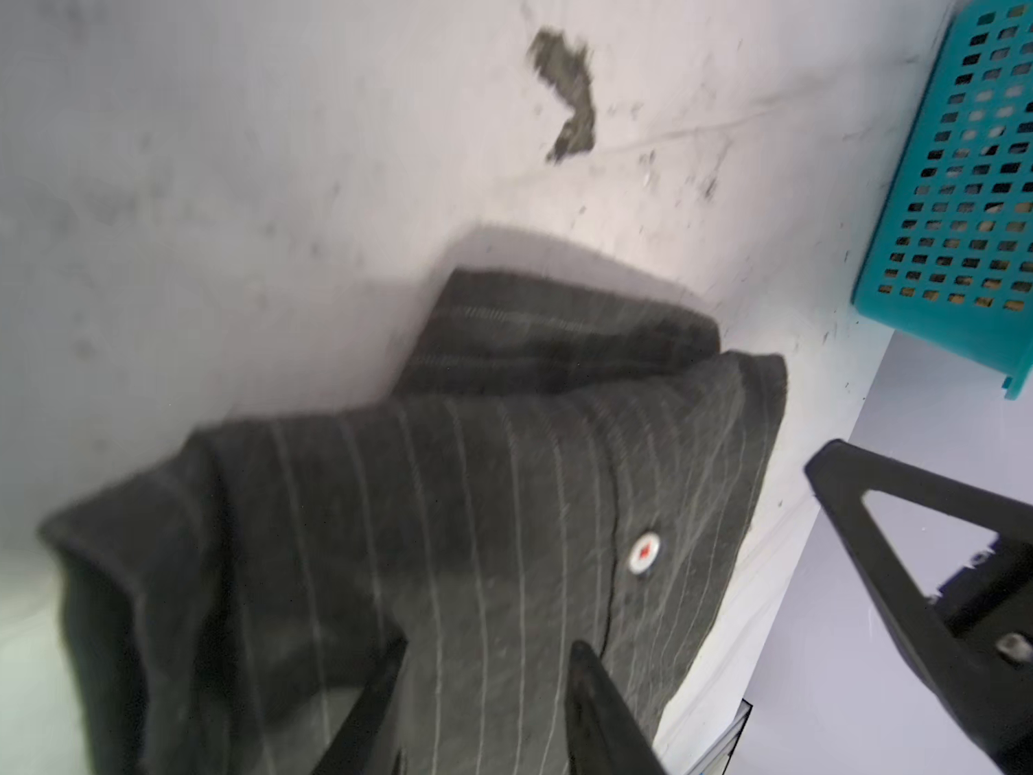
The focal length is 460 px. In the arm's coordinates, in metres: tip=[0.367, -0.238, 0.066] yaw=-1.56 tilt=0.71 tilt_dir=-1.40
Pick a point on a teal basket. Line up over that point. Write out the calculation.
Teal basket: at (967, 224)
Going straight down, the gripper lands at: (454, 633)
Offset right in the image ≈ 0.394 m
Offset up in the image ≈ 0.081 m
Image right, in the arm's axes = (cos(yaw), sin(yaw)) = (cos(-1.56), sin(-1.56)) = (0.011, -1.000)
Image up, in the arm's axes = (-sin(yaw), cos(yaw)) = (1.000, 0.011)
Move = offset right × image right + offset up × image up = 0.394 × (0.011, -1.000) + 0.081 × (1.000, 0.011) = (0.085, -0.393) m
New position = tip + move = (0.367, -0.238) + (0.085, -0.393) = (0.452, -0.631) m
Length of the move = √(0.085² + (-0.393)²) = 0.402 m
Already lined up (within 0.02 m)? 0.402 ≥ 0.02, so no
